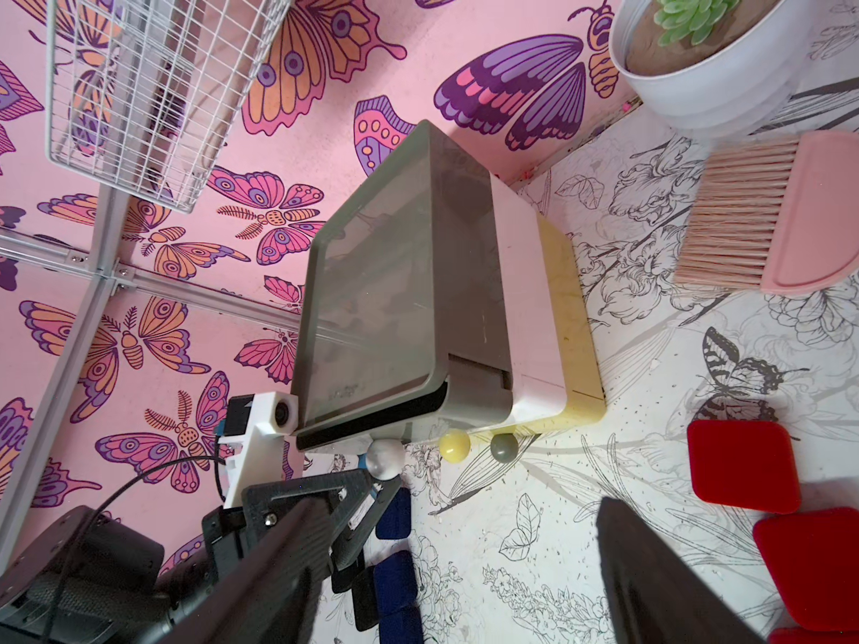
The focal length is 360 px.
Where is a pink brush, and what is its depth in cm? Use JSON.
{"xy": [793, 206], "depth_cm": 27.1}
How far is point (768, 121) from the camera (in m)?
0.30
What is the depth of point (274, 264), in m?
0.71
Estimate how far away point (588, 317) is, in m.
0.38
